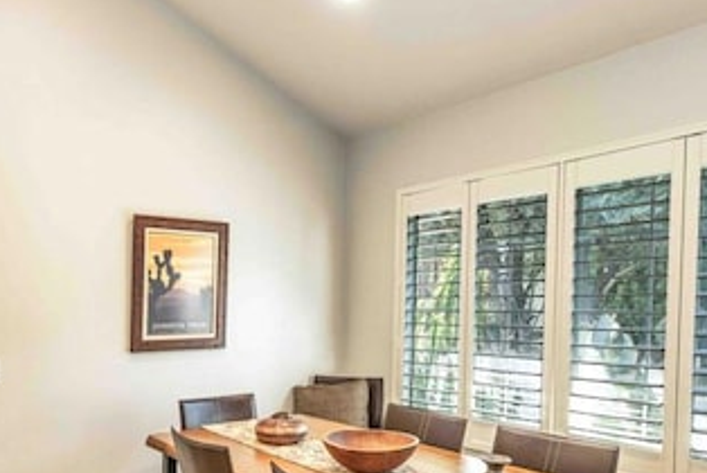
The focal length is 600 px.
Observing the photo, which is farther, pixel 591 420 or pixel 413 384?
pixel 413 384

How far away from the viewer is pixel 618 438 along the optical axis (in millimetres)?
2836

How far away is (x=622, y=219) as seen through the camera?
2.98 metres

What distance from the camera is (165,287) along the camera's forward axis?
10.7 feet

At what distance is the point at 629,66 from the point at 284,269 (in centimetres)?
213

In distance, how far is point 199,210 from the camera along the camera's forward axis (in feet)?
11.5

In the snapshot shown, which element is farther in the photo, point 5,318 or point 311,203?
point 311,203

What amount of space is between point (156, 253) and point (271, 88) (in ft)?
4.49

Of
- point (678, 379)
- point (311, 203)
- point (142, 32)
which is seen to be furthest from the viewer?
point (311, 203)

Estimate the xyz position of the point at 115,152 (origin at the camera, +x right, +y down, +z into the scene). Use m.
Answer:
(-1.29, -0.44, 3.18)

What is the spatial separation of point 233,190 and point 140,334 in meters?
1.07

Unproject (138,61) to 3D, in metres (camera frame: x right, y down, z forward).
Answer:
(-1.20, -0.94, 3.33)

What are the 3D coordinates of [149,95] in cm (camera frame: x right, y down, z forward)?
(-115, -77, 336)

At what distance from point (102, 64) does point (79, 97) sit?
0.78 ft

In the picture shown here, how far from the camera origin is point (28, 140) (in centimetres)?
286

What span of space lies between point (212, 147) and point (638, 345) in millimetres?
2477

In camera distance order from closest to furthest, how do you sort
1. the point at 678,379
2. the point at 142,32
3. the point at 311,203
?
the point at 678,379, the point at 142,32, the point at 311,203

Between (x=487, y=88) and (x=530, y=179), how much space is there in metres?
0.57

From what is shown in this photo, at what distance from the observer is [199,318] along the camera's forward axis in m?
3.42

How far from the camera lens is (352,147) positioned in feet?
14.5

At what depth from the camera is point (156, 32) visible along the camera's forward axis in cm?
344

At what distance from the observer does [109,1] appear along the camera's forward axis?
10.7 ft

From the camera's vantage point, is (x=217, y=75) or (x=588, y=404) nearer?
(x=588, y=404)
